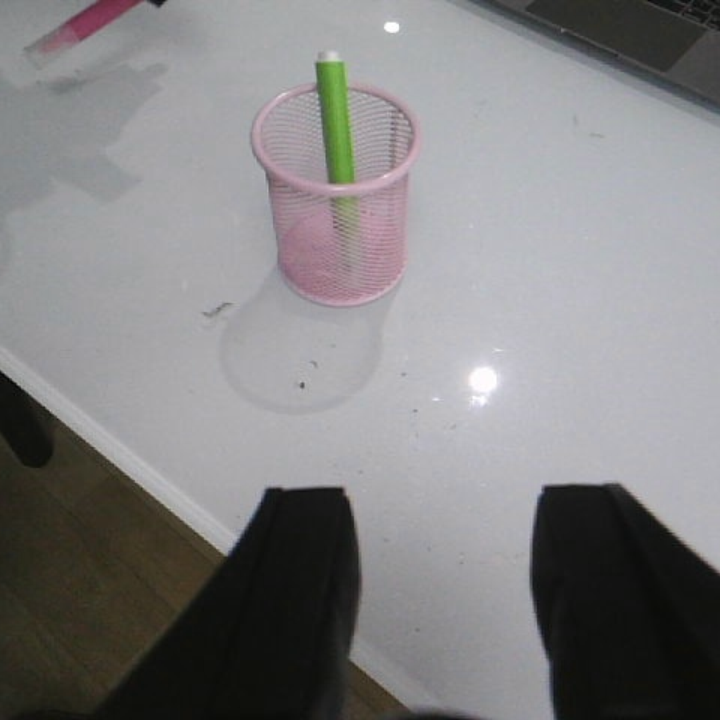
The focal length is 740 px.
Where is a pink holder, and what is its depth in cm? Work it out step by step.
Pixel: (339, 233)
Opposite edges: (270, 195), (407, 195)
Size in the image = 407 - 270 = 137 px
Physical size: about 7.2 cm
Distance from the camera = focal length * physical size / size in the image = 740 * 7.2 / 137 = 38.9 cm
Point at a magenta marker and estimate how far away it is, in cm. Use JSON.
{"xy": [50, 48], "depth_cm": 53.7}
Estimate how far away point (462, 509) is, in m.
0.379
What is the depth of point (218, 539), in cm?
36.3
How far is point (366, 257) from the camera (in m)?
0.421
